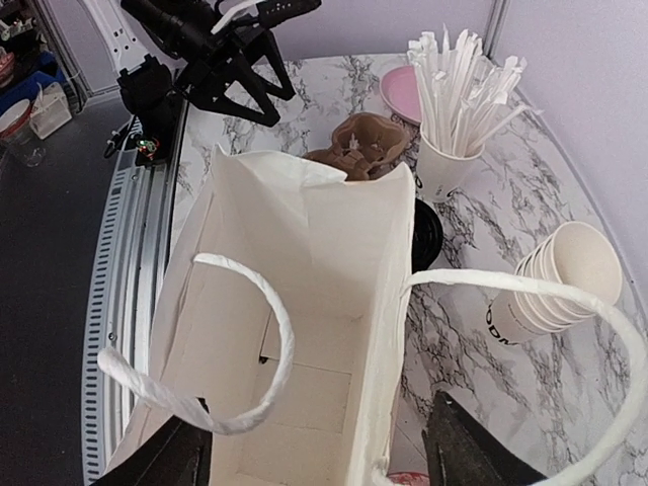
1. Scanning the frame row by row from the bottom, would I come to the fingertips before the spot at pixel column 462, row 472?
No.
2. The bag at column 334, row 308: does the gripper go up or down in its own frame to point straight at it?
To aim directly at the bag at column 334, row 308, the end effector must shift, in its own frame, down.
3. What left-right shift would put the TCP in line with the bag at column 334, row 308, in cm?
The off-center distance of the bag at column 334, row 308 from the gripper centerline is 2.1 centimeters right.
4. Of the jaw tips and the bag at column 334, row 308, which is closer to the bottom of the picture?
The jaw tips are closer to the bottom edge than the bag at column 334, row 308.
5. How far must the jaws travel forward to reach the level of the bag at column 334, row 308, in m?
For the fingertips to be even with the bag at column 334, row 308, the arm must advance 0.246 meters.
